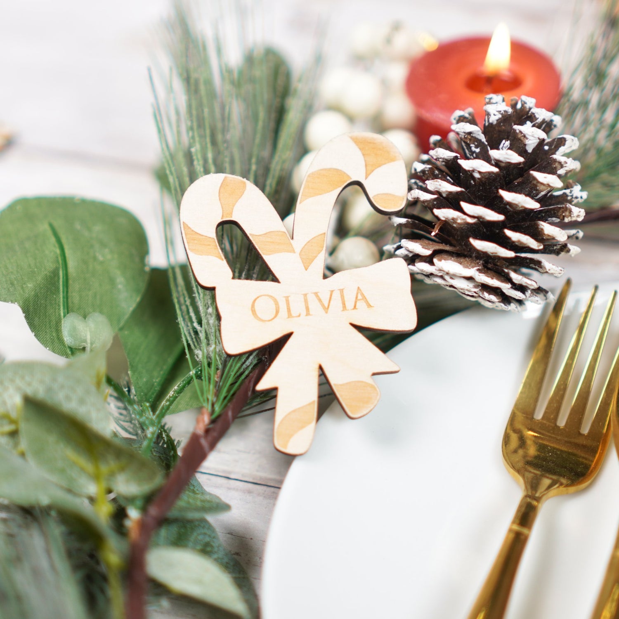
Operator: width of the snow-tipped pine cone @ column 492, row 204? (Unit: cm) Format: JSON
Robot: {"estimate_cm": 5.8}
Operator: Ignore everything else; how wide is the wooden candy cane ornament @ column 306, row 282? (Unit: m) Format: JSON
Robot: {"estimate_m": 0.057}
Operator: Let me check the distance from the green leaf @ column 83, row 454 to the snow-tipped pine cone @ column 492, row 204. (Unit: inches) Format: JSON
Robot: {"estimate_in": 5.0}
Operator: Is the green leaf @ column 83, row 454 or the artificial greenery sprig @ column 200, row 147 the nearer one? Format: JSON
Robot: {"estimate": "green leaf"}
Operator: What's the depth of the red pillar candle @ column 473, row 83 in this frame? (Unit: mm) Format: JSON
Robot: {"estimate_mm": 295}
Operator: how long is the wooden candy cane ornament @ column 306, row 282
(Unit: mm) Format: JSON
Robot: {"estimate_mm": 82}
